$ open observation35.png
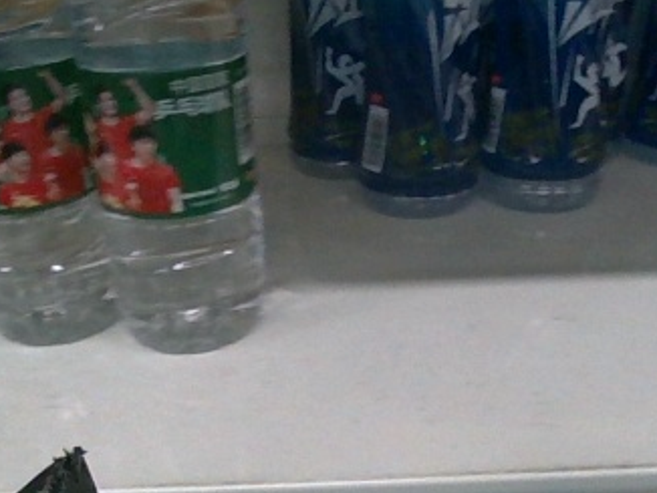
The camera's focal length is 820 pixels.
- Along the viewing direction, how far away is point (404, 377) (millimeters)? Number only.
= 320
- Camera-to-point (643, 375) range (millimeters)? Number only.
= 316
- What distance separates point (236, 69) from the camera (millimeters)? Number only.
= 304
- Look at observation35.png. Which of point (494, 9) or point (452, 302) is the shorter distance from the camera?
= point (452, 302)
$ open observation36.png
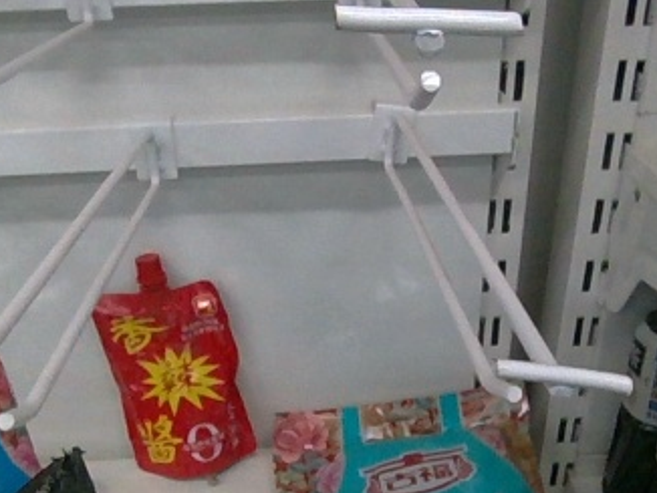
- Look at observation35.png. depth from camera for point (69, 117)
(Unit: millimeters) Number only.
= 314
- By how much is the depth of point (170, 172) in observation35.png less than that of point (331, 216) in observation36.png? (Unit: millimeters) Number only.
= 260
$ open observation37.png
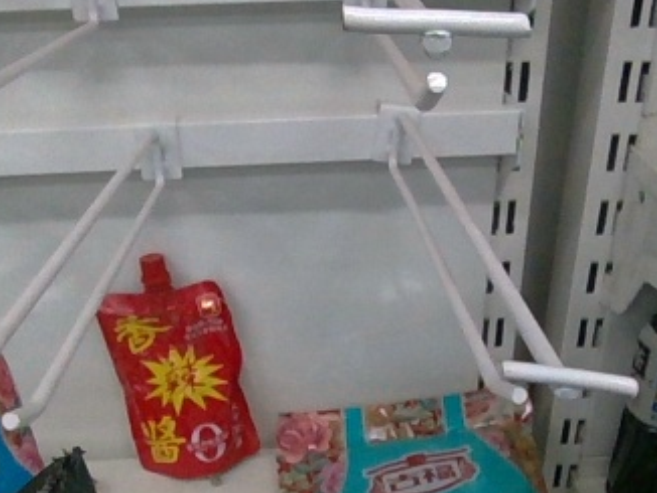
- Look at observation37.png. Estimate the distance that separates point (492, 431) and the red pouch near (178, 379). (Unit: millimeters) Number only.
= 233
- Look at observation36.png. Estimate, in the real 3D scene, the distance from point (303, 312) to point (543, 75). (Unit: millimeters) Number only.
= 235
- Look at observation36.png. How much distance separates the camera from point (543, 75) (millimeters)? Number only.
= 560
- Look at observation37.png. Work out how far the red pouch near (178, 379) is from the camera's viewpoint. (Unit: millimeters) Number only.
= 585
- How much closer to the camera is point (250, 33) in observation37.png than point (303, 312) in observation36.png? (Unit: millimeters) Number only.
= 99
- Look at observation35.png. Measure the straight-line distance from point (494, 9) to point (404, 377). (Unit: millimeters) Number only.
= 215
